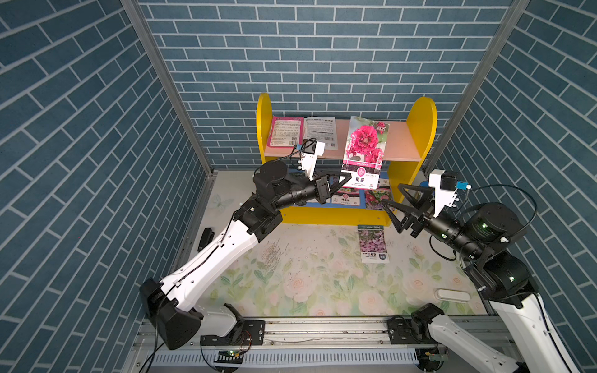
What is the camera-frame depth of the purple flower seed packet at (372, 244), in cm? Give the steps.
True span ≈ 11.0 cm
Edge pixels: (359, 245), (385, 242)
Span in the image = √((385 - 359)² + (245 - 242)²) = 26 px
Focal length ≈ 230 px
Distance from the camera = focal length · true span / span in the image = 230 · 11.0 / 26 = 97.3 cm
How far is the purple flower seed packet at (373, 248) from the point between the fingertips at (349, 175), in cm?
48.8
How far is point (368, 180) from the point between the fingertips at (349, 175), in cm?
5.9
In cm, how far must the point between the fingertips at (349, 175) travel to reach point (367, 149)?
8.1
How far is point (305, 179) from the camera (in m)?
0.537
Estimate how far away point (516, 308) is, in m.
0.385
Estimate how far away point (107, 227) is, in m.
0.633
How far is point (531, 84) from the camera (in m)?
0.682
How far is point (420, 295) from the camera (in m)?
0.836
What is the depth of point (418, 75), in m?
0.891
